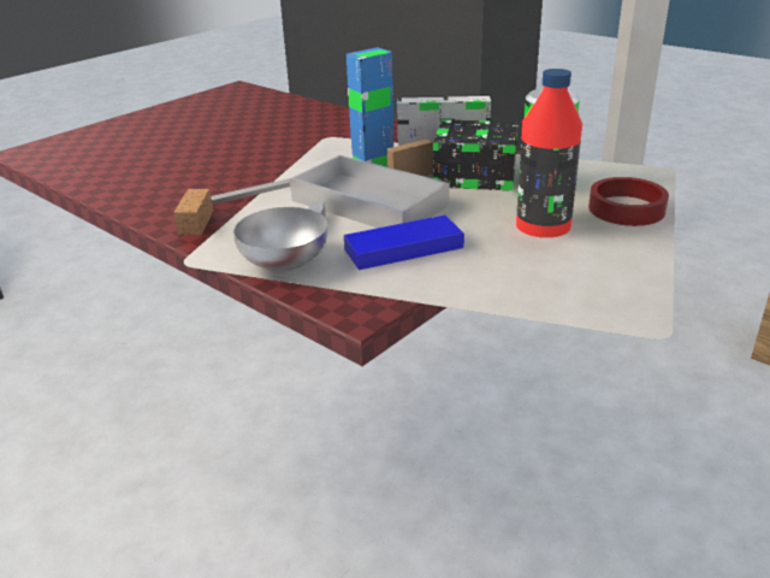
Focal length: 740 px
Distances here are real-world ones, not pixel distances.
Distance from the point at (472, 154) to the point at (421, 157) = 82 millimeters
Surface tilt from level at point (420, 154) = 90°
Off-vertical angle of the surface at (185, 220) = 0°
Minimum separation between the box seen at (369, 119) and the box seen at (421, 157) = 31 millimeters
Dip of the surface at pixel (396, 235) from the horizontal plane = 0°
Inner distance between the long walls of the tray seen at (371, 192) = 91 millimeters
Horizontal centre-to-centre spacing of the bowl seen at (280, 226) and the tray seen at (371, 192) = 174 millimeters
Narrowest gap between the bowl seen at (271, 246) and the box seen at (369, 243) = 22 millimeters
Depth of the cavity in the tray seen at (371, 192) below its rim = 27 millimeters
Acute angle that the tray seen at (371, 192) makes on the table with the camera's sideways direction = 37°
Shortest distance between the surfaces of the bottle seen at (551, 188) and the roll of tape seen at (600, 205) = 37 millimeters
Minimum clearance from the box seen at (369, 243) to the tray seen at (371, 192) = 5 millimeters
